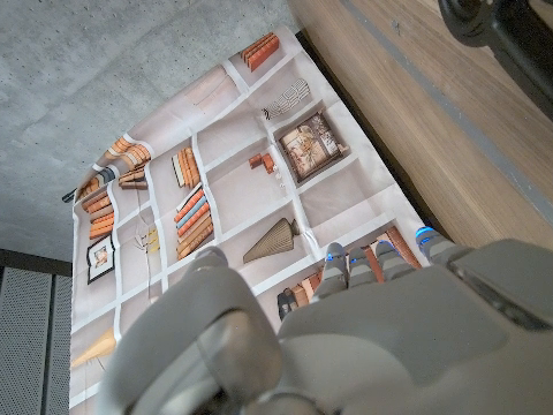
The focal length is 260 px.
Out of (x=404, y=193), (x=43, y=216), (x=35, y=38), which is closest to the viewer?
(x=404, y=193)

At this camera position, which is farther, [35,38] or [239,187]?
[35,38]

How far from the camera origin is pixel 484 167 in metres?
0.243

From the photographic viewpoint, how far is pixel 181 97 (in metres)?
0.773

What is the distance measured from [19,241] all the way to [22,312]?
0.966ft

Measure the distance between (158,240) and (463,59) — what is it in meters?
0.679

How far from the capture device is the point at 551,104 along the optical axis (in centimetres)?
13.2

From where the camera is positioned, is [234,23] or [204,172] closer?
[204,172]

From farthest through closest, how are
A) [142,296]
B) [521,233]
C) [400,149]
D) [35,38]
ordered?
[35,38] → [142,296] → [400,149] → [521,233]

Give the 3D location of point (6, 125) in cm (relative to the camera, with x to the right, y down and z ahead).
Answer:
(-83.4, -23.3, 87.3)

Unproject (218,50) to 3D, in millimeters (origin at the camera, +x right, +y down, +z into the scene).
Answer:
(-188, -476, 886)

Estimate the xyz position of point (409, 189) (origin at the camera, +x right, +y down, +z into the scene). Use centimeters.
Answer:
(25.8, -3.1, 47.6)

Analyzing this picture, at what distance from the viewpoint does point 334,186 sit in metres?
0.519

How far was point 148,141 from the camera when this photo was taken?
83.2 centimetres

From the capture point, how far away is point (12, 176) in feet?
3.303

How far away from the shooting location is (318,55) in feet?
2.408

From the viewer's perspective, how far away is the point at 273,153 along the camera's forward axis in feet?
2.049

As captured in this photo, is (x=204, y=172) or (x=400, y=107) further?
(x=204, y=172)

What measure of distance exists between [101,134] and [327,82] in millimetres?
833

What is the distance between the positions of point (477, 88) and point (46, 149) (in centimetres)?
123.1

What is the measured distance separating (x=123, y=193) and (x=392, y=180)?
74.4cm

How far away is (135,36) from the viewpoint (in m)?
0.795

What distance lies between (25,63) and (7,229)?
0.765 m
